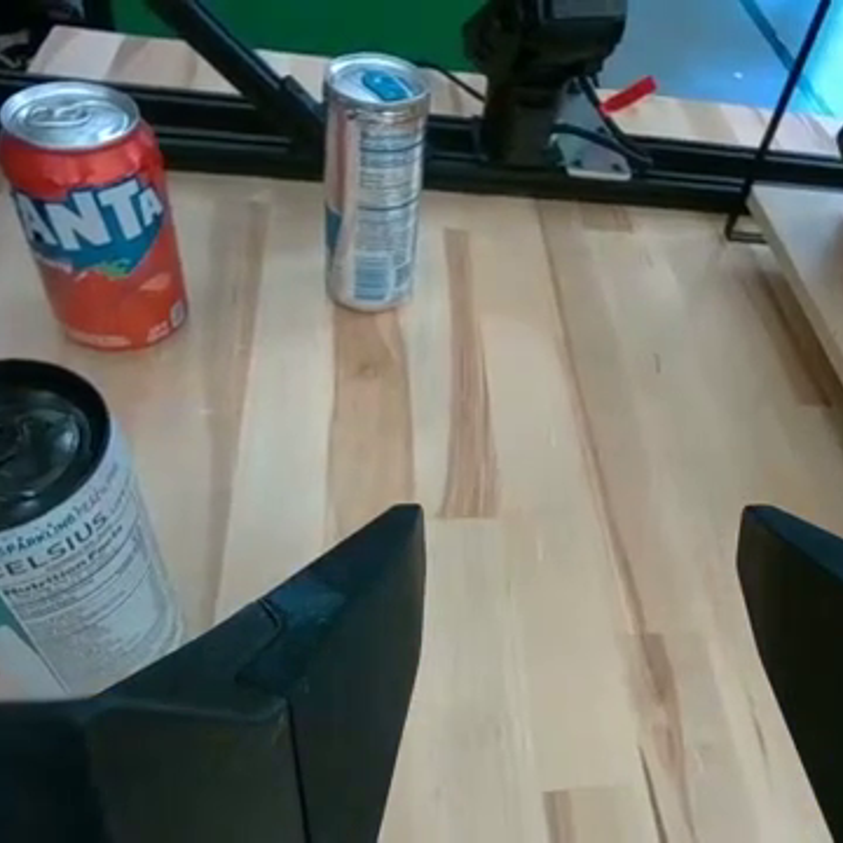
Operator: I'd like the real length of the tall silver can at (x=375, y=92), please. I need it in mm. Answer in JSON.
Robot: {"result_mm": 138}
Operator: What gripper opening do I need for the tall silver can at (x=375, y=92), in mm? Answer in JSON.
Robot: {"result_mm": 49}
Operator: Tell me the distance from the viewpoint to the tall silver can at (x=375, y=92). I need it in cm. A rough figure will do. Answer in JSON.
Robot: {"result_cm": 37}
